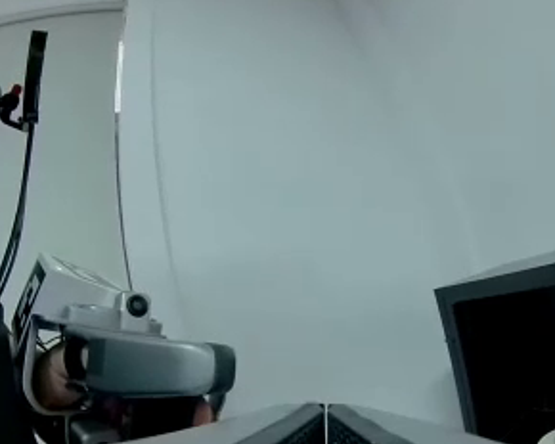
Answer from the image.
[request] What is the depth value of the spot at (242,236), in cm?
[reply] Maybe 77.9cm.
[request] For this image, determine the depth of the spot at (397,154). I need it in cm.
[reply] That's 111.0cm.
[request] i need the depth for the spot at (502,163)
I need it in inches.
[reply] That's 30.7in.
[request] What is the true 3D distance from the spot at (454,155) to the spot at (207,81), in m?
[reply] Somewhere around 0.903m.
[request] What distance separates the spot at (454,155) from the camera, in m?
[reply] Depth: 0.952m.
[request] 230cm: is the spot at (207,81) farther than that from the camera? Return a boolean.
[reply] false
